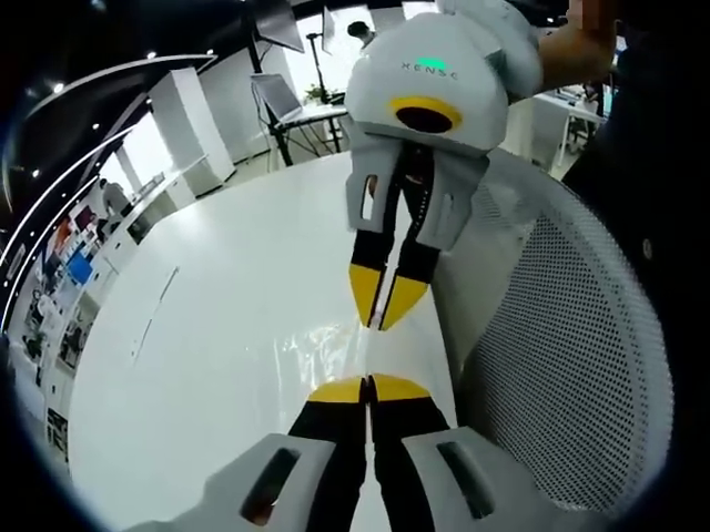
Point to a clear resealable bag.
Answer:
(371, 355)

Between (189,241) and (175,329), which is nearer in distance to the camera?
(175,329)

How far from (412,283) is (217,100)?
525.4cm

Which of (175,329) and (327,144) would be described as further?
(327,144)

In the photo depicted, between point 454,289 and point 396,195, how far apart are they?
0.18 meters

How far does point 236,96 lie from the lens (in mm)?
3166

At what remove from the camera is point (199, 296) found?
1.221ft

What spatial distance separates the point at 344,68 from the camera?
2.90 meters

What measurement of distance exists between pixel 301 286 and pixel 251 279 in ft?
0.35

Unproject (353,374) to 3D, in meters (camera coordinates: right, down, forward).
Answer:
(-0.009, 0.113, 0.230)

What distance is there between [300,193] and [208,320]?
0.37 meters

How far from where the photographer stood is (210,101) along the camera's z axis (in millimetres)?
3043

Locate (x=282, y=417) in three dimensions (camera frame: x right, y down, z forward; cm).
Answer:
(-8.6, 16.2, 20.6)

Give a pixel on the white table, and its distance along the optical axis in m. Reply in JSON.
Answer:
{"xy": [210, 333], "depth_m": 0.305}

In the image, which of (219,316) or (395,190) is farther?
(219,316)

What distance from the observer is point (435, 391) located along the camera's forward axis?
0.20 m

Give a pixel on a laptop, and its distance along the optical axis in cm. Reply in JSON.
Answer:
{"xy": [275, 98], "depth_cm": 71.9}

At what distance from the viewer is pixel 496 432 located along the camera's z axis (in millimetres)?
154

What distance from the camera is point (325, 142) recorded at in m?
2.90

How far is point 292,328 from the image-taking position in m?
0.29
